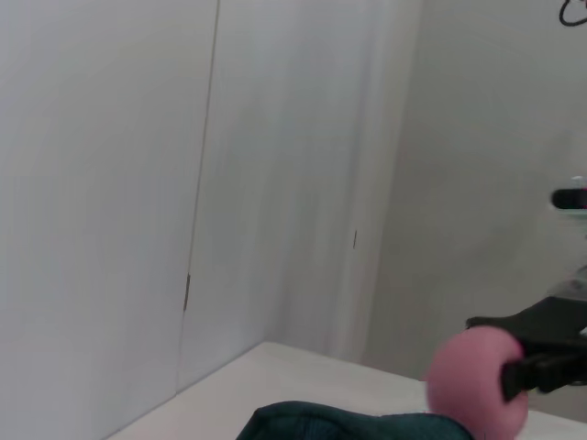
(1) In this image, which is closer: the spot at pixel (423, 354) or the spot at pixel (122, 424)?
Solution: The spot at pixel (122, 424).
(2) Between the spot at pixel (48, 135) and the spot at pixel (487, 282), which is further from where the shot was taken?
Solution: The spot at pixel (487, 282).
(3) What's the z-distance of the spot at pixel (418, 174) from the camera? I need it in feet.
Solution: Around 5.2 feet.
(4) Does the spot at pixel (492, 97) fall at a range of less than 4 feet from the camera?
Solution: No.
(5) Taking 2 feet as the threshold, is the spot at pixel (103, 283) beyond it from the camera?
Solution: No.
